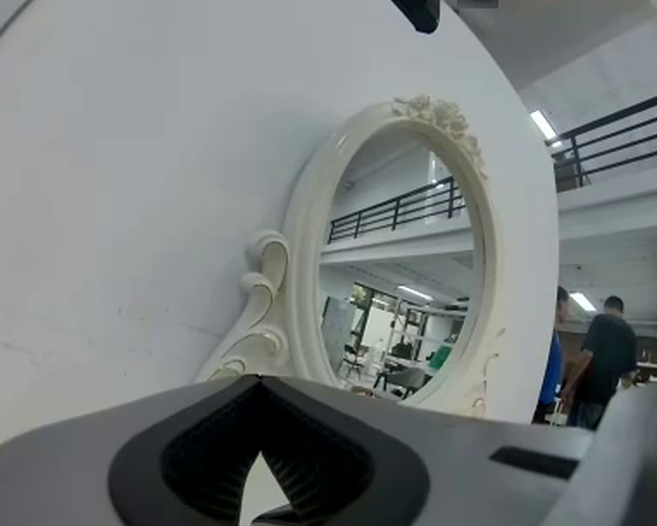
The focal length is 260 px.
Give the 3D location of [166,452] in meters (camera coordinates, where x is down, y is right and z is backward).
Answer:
(0.051, -0.039, -0.051)

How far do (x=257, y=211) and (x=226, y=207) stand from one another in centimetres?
4.8

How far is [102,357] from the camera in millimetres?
275

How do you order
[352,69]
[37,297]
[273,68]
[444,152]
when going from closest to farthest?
1. [37,297]
2. [273,68]
3. [352,69]
4. [444,152]

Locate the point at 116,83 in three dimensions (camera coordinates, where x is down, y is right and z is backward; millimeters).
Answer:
(-302, -331, -280)

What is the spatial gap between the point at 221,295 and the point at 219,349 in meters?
0.080

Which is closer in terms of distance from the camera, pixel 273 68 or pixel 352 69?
pixel 273 68

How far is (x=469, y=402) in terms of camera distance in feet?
1.833

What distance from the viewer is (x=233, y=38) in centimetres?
37.1

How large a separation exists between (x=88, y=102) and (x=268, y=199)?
0.347 m

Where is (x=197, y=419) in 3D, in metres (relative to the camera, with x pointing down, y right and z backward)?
(0.050, -0.038, -0.067)

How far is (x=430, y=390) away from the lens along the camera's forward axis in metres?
0.530

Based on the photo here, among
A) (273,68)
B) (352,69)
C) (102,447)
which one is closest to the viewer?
(102,447)

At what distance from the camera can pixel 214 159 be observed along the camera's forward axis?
1.166 feet

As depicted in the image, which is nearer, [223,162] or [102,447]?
[102,447]

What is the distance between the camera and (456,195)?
2.016ft

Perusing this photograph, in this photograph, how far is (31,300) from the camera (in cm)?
22.3

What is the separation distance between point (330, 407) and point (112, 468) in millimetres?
69

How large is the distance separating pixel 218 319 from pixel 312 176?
26.0 cm

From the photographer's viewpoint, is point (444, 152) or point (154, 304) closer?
point (154, 304)

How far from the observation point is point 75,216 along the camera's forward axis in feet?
0.849

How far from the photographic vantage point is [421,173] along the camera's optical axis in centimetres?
55.6

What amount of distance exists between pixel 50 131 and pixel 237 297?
1.357 feet
